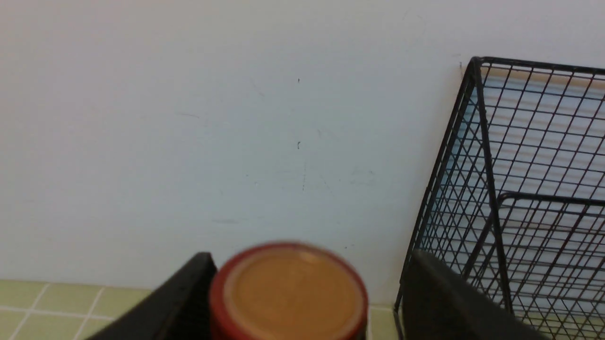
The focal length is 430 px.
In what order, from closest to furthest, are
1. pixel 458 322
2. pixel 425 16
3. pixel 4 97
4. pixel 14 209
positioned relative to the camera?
pixel 458 322
pixel 425 16
pixel 4 97
pixel 14 209

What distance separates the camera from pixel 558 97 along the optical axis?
0.295m

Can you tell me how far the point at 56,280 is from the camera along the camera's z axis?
390mm

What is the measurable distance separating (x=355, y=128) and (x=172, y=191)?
15.2 centimetres

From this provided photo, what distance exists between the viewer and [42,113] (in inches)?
11.96

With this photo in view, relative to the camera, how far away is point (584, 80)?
28.8cm

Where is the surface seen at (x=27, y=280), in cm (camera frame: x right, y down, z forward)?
(-25.1, 9.6, 38.9)

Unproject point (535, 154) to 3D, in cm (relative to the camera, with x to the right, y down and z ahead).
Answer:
(17.1, -1.6, 31.8)

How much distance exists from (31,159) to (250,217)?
170mm

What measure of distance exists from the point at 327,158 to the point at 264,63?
0.279ft

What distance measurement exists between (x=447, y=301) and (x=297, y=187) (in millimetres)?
250

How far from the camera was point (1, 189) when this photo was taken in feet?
1.109

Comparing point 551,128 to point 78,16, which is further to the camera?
point 551,128

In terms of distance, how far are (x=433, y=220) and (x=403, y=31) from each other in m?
0.147

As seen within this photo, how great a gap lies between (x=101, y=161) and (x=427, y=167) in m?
0.246

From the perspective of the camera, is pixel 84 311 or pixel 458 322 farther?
pixel 84 311

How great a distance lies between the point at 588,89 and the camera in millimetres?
287

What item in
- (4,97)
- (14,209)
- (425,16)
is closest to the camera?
(425,16)

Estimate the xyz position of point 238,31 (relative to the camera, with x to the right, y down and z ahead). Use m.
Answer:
(-0.042, -0.092, 0.273)

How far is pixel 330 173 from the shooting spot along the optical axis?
0.328 meters

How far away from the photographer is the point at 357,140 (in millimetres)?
313

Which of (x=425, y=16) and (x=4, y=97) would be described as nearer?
(x=425, y=16)

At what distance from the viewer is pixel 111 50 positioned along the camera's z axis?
281 mm
